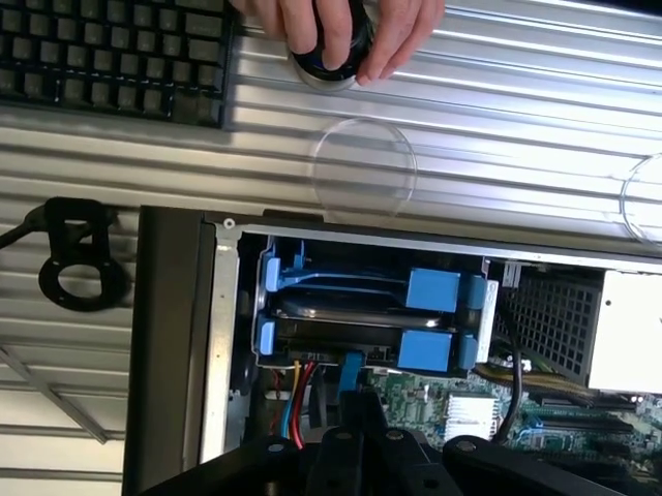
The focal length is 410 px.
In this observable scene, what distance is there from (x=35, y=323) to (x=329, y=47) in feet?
1.112

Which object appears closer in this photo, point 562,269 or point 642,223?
point 562,269

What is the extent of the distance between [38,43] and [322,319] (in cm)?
30.6

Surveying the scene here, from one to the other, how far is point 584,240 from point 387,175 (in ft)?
0.665

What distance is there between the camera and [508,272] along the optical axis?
0.227m

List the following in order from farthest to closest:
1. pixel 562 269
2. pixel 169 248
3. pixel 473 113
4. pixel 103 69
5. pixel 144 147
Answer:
pixel 473 113 → pixel 144 147 → pixel 103 69 → pixel 562 269 → pixel 169 248

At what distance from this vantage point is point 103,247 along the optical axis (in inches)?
12.76

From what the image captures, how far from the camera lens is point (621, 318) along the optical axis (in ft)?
0.686

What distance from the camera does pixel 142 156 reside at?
1.135 feet

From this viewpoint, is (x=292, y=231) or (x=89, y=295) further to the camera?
(x=89, y=295)

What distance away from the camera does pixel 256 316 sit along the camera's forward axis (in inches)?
8.03

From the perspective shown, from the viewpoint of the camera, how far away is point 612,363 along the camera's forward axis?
21.0cm

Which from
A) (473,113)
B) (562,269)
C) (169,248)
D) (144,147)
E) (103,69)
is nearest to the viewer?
(169,248)

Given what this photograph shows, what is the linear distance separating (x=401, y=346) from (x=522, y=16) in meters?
0.334

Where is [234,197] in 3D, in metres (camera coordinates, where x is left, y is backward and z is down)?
(0.084, -0.356, -0.048)

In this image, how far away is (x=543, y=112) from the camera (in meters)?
0.373

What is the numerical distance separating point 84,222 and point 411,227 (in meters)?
0.272

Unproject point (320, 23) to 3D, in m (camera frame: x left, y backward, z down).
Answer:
(0.007, -0.284, -0.162)

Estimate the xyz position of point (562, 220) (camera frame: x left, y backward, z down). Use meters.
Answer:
(-0.220, -0.383, -0.031)

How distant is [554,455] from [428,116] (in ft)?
1.094

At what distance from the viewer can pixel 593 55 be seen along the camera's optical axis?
0.372 meters

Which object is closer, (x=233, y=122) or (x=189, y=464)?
(x=189, y=464)

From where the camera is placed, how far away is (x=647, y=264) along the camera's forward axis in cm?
20.3
